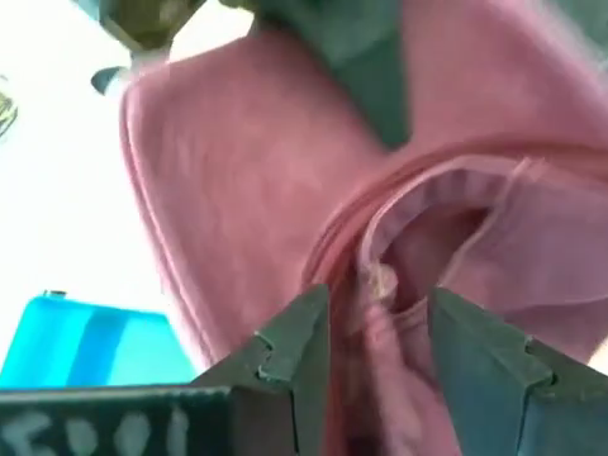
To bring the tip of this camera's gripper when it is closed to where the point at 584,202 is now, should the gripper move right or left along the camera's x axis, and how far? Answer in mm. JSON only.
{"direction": "right", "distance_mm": 69}

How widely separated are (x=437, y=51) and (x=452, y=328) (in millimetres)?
112

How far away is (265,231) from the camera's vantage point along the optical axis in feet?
0.48

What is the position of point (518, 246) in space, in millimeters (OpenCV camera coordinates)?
(74, 6, 134)

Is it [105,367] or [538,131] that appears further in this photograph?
[105,367]

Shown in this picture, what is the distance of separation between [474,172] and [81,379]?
0.50 metres

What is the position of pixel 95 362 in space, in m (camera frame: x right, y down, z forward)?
(-0.234, 0.153, 0.484)

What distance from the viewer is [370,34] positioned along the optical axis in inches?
5.63

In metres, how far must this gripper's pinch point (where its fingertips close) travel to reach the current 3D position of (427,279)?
0.04

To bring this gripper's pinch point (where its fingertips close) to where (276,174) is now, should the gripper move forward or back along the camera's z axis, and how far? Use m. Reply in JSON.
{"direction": "forward", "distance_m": 0.044}

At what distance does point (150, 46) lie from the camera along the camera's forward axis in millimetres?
180

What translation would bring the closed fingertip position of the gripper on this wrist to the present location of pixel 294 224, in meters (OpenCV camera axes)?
(-0.024, -0.021, 0.039)

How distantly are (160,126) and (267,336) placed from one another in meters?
0.10

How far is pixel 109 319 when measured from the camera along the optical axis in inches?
19.61

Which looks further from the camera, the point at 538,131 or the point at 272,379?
the point at 538,131

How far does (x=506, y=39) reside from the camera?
0.14 meters

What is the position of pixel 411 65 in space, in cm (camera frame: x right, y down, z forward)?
(4.0, -6.1, 15.1)

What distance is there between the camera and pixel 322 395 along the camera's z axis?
0.09 meters

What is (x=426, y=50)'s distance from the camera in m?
0.15

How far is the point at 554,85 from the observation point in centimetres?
13.8

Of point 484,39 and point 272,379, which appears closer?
point 272,379

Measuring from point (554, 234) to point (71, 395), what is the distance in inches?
5.52

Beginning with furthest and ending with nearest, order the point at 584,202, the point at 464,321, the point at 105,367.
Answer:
the point at 105,367 > the point at 584,202 > the point at 464,321

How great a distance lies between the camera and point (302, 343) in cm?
7.2

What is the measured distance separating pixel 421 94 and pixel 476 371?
0.11 metres

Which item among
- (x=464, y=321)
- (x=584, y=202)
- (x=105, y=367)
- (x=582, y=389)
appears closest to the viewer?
(x=582, y=389)

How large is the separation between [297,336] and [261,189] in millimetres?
83
